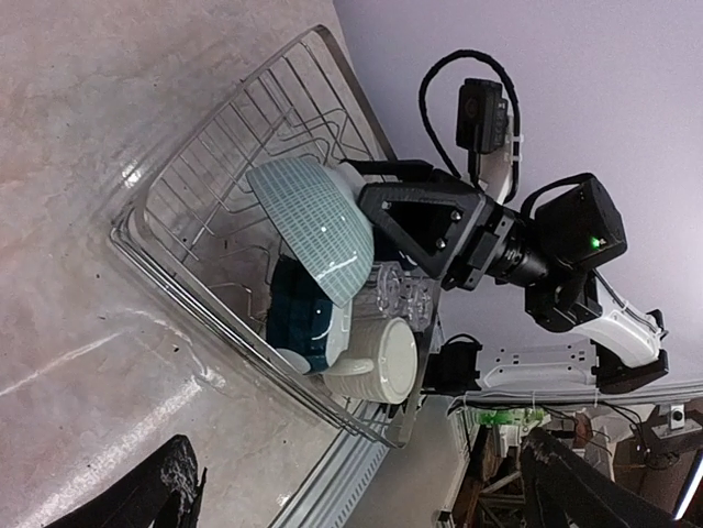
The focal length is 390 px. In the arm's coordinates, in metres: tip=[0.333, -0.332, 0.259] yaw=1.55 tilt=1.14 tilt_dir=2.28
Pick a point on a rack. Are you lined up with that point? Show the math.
Rack: at (193, 230)
Where the gripper would land, going straight down: (66, 375)
Offset right in the picture ~ 0.114 m
Offset up in the picture ~ 0.133 m
Picture right, in the arm's axes = (cos(yaw), sin(yaw)) = (cos(1.55), sin(1.55)) = (0.021, 1.000)
Picture up, in the arm's axes = (-sin(yaw), cos(yaw)) = (-1.000, 0.021)
Move = offset right * picture right + offset up * picture up = 0.114 * (0.021, 1.000) + 0.133 * (-1.000, 0.021) = (-0.131, 0.117) m
New position = tip + move = (0.333, -0.332) + (-0.131, 0.117) = (0.202, -0.215) m
Distance to move = sqrt((-0.131)**2 + 0.117**2) = 0.176 m
Lined up (within 0.02 m)? 0.176 >= 0.02, so no
